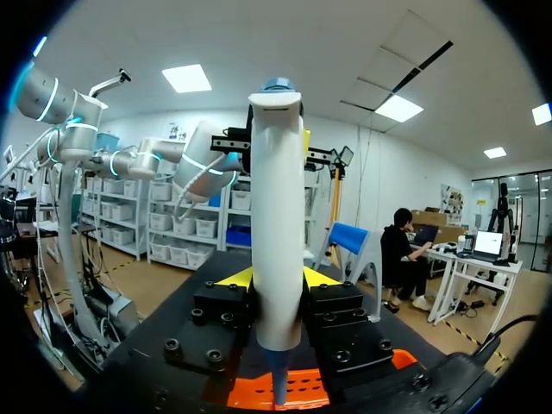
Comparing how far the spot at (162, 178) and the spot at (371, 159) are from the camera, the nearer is the spot at (162, 178).
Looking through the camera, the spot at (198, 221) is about 220 cm away.
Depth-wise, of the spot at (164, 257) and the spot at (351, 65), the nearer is the spot at (351, 65).
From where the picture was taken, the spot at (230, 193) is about 228 cm away.
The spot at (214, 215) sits 251 cm from the camera.
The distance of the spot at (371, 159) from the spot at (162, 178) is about 351 cm.
